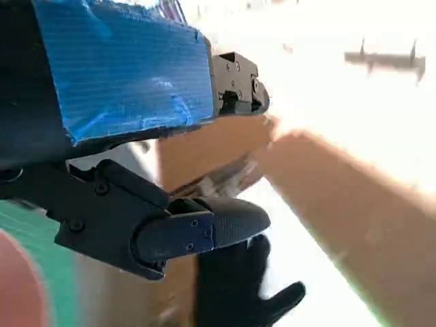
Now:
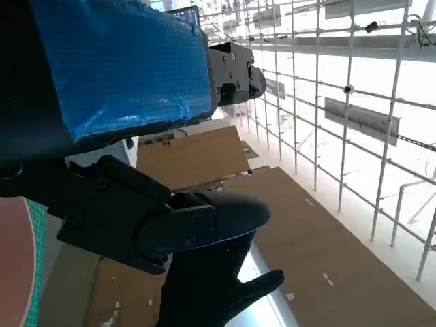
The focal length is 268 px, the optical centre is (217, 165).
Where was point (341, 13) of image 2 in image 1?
out of view
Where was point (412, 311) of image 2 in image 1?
out of view
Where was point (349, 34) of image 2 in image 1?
out of view
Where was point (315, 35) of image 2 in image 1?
out of view
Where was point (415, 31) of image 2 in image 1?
out of view
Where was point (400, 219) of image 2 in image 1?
out of view
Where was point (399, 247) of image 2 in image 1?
out of view
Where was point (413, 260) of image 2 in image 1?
out of view
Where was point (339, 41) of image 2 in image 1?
out of view
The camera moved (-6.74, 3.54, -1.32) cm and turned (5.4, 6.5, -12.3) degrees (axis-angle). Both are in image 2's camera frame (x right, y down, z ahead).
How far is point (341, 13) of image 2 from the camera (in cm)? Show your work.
Match in image 1: out of view, so can't triangulate
Depth: about 228.7 cm
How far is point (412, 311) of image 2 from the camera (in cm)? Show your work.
Match in image 1: out of view, so can't triangulate
Depth: about 165.1 cm
